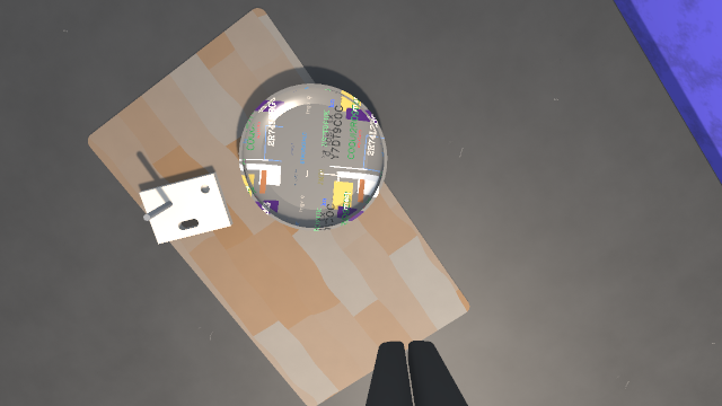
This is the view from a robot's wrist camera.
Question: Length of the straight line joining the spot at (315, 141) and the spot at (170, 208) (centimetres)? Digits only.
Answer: 15.7

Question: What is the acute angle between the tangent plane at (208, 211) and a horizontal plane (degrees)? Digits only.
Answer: 0

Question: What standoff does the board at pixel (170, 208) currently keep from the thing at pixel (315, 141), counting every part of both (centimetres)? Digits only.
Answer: 2.9

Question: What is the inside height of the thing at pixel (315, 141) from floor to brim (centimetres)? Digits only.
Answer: 1.3

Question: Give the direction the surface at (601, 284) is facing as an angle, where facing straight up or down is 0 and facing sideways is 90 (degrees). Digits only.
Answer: 0

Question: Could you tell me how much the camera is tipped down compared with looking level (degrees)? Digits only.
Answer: 76

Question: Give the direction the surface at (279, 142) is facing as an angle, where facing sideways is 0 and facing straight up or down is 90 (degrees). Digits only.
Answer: 90

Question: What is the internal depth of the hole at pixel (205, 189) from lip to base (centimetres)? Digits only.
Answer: 0.6

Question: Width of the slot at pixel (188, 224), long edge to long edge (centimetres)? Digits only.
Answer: 0.9

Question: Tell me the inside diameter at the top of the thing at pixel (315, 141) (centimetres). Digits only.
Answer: 13.4

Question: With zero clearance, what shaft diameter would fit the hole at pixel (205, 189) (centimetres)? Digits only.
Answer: 0.9

